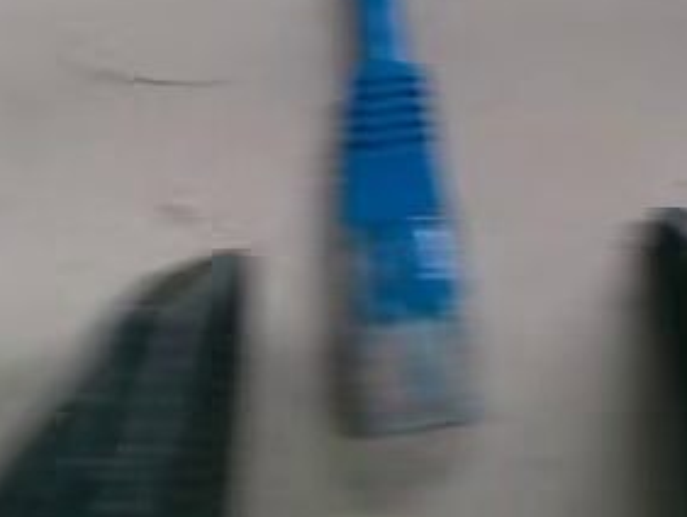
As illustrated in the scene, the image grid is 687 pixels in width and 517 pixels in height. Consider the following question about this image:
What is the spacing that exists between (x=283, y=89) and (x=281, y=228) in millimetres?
19

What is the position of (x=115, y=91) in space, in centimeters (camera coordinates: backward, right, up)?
(-12.1, -2.9, 2.1)

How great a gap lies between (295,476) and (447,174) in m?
0.038

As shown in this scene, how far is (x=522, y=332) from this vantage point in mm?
101

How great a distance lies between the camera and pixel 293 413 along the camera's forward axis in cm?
10.0

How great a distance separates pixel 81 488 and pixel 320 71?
0.217ft

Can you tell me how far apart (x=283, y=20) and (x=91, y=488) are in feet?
0.240

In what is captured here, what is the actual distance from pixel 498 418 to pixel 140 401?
0.040 meters

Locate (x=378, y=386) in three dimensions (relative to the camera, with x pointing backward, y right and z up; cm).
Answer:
(-9.6, 0.4, -1.3)

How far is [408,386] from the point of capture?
0.311ft

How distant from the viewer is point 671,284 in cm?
9.8

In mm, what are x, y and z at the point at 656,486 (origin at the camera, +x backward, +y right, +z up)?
(-92, 30, -22)

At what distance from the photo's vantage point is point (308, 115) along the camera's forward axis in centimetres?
11.5

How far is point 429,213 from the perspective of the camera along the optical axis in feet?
0.319

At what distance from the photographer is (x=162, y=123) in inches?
4.64

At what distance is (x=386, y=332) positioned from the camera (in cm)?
9.5

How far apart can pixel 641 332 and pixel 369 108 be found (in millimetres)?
37

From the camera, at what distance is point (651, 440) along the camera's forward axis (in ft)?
0.309
